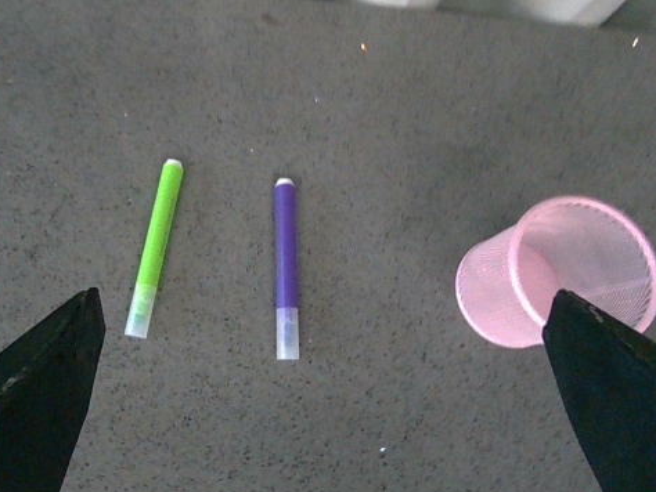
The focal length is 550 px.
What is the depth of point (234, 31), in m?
0.470
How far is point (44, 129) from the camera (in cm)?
42.8
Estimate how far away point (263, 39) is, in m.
0.470
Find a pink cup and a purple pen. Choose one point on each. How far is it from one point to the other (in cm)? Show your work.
Pink cup: pixel (575, 243), depth ≈ 36.2 cm
Purple pen: pixel (285, 191), depth ≈ 41.2 cm
Difference across the image ≈ 19.2 cm
Depth difference = 41.2 - 36.2 = 5.0 cm
Straight-line distance = sqrt(difference across the image^2 + depth difference^2) = sqrt(19.2^2 + 5.0^2) = 19.8 cm
